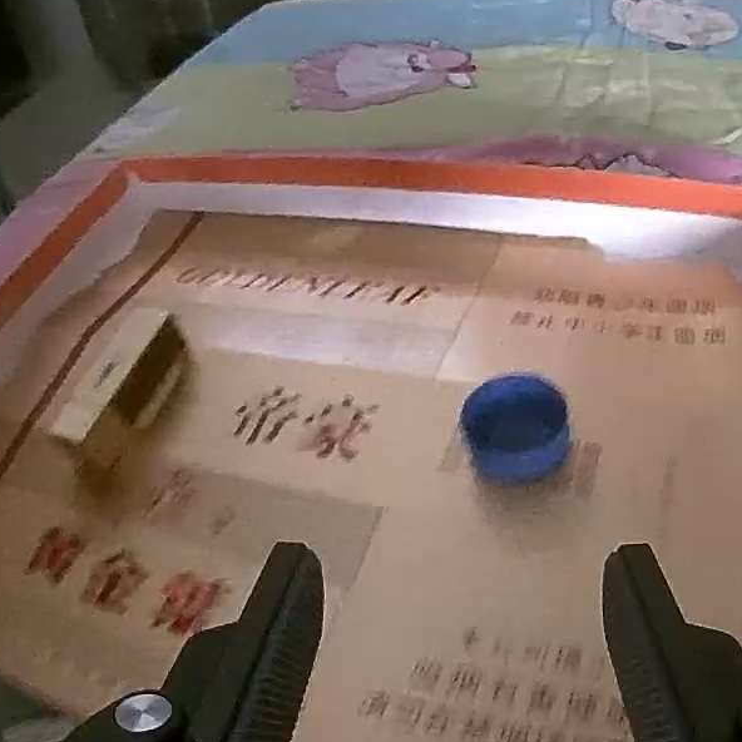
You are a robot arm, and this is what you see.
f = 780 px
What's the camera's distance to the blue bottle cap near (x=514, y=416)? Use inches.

8.6 in

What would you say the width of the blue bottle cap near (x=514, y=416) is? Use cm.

2.9 cm

